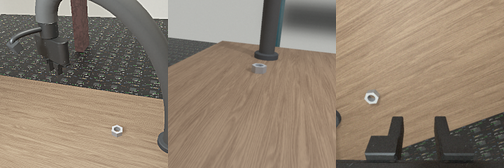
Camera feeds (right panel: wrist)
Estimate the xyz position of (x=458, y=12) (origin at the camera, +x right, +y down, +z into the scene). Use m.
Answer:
(0.095, -0.177, 0.341)

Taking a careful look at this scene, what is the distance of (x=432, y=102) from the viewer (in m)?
0.46

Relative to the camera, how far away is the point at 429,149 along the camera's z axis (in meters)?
1.76

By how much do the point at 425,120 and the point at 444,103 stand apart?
0.316ft

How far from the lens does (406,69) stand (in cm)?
40.6

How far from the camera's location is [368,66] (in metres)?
0.40

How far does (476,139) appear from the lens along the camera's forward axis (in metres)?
1.70

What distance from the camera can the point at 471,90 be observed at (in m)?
0.44

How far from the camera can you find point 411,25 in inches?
13.82

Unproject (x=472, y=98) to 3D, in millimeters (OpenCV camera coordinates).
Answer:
(167, 45, 455)

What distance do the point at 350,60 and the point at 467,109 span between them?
0.40 meters

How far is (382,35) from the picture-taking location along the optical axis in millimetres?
360

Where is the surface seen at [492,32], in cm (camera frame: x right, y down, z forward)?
(18.9, -13.5, 36.4)

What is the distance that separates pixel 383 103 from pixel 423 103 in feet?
0.43

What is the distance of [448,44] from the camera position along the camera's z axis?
14.81 inches
